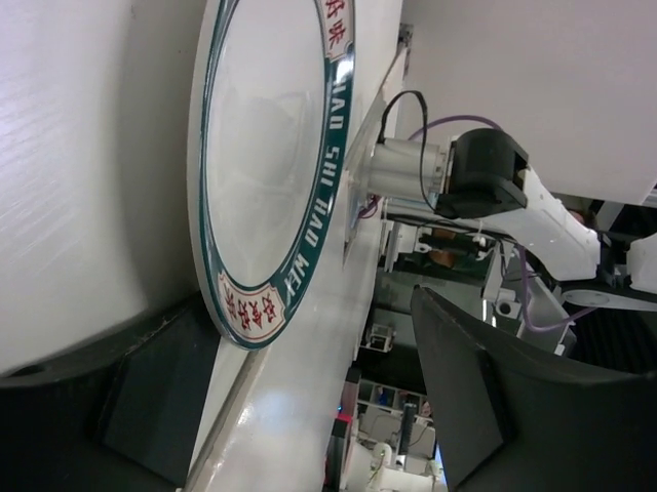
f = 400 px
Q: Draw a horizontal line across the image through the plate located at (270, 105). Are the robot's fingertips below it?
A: Yes.
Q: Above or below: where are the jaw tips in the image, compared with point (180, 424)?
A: The jaw tips appear above point (180, 424) in the image.
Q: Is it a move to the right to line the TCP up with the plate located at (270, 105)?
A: No.
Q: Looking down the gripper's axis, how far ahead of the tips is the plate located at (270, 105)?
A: Estimated 0.068 m.
